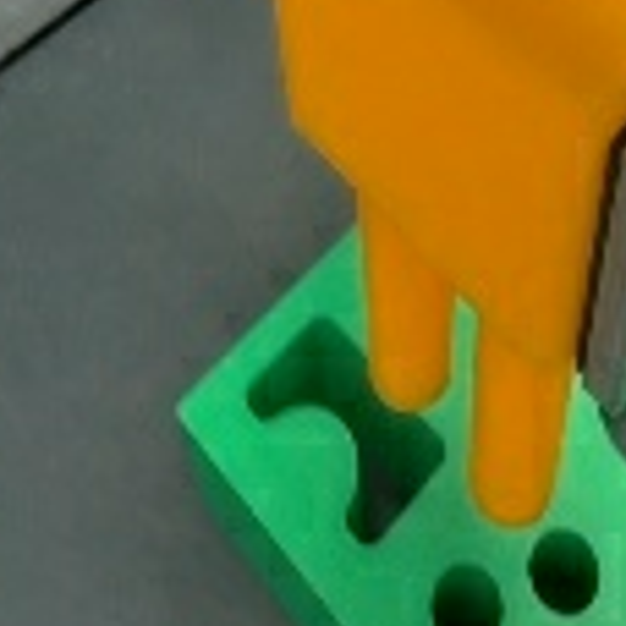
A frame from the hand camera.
| sensor-to-peg at pixel [485, 74] distance | 4.6 inches |
| point [617, 480]/point [85, 557] closer to camera | Point [617, 480] |
| direct distance the board at pixel [348, 535]–the peg at pixel [485, 74] | 6.6 inches |
| range to point [260, 398] | 11.9 inches |
| Euclidean point [617, 480]–point [260, 398] | 4.8 inches |
